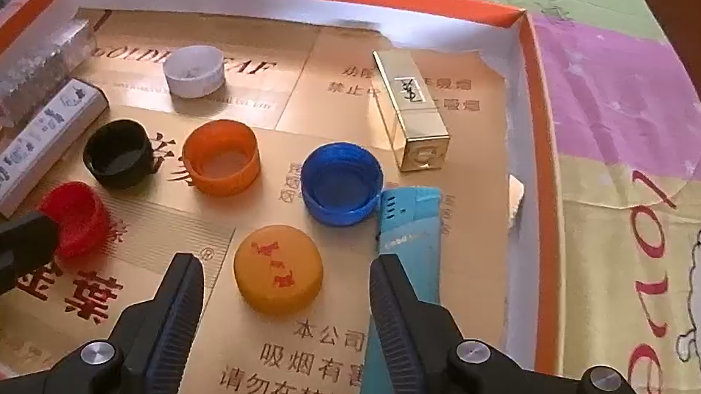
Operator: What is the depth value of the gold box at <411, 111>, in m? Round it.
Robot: 0.18m
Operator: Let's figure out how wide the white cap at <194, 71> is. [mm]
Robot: 30mm
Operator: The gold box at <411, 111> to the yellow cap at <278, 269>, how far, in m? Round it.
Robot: 0.08m
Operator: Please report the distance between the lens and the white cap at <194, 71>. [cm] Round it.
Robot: 21cm
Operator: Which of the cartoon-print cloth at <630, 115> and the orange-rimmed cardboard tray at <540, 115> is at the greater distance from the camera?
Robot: the cartoon-print cloth
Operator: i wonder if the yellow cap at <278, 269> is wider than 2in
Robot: no
